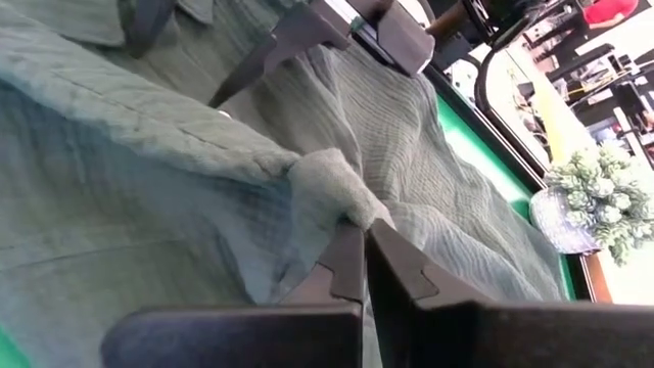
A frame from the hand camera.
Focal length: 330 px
The distance between the lens and the spot at x=590, y=107 is 326 cm.
In this photo, of the spot at x=139, y=280 and the spot at x=339, y=121, the more distant one is the spot at x=339, y=121.
The distance from the camera to the spot at x=310, y=349 is 3 cm.
Weighing the spot at x=620, y=299 against the spot at x=540, y=261 for camera distance, the nearer is the spot at x=540, y=261.
The camera's distance to the spot at x=513, y=257 comes out to 35 cm.
The 3D distance between the spot at x=310, y=349 and the spot at x=590, y=107 comes to 422 cm.
